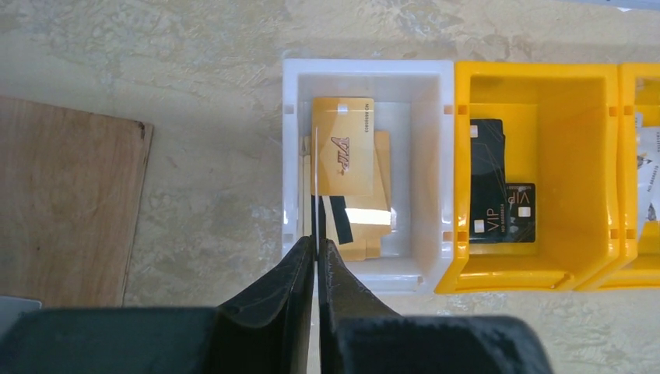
3D dist the dark card at <489, 218> to the wood board at <74, 152> (inches) ... 14.6
the gold card at <342, 116> breadth (inches) ... 2.2
the gold card at <342, 116> measured length (inches) ... 3.3
lens-to-wood board at <74, 152> distance (inches) ... 11.4
